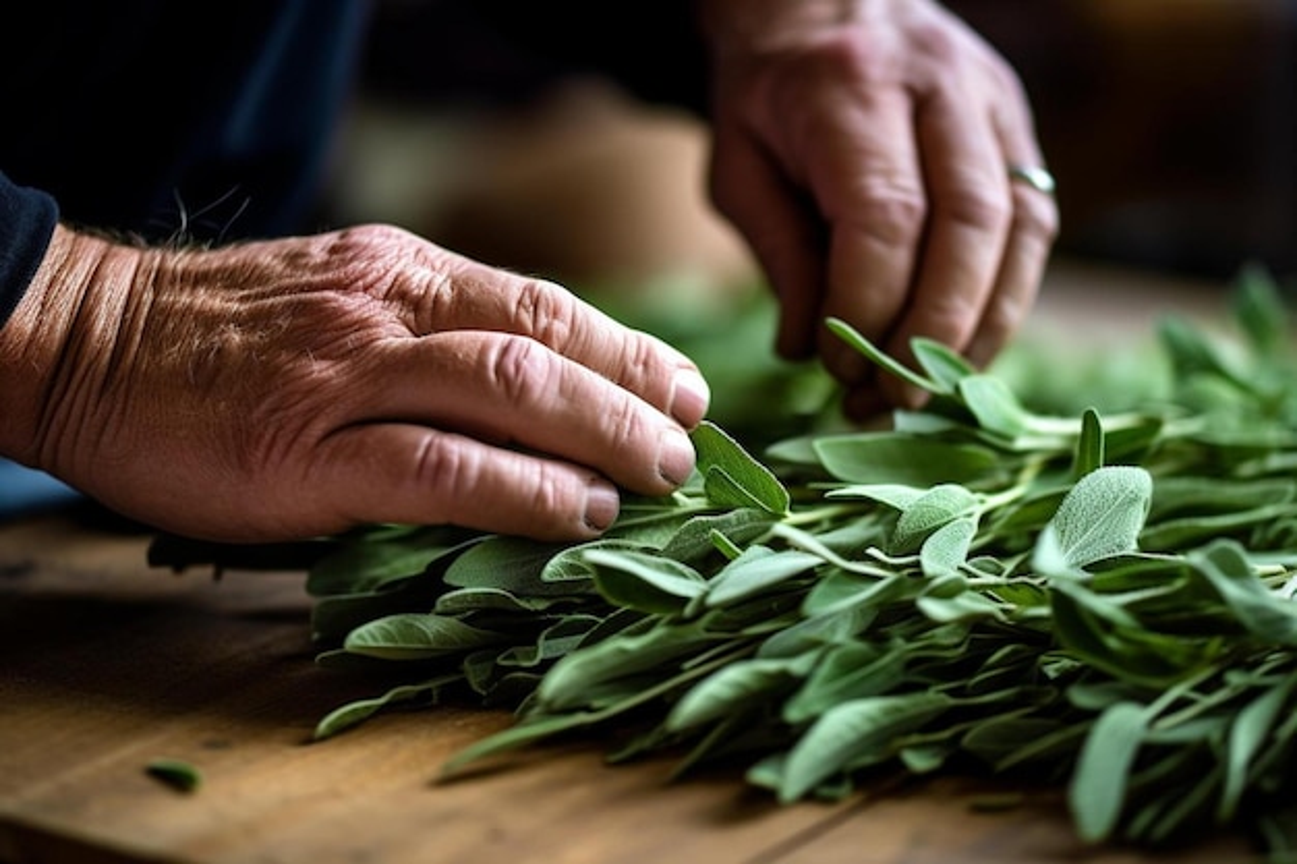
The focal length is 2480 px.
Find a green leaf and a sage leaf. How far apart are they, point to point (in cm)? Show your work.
Green leaf: pixel (904, 461), depth ~ 72.3 cm
Sage leaf: pixel (854, 736), depth ~ 58.7 cm
Difference in the image plane ~ 6.9 cm
Depth difference = 72.3 - 58.7 = 13.6 cm
Distance = sqrt(difference in the image plane**2 + depth difference**2) = sqrt(6.9**2 + 13.6**2) = 15.3 cm
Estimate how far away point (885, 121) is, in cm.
84.5
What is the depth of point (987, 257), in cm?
81.5
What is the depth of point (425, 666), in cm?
66.1
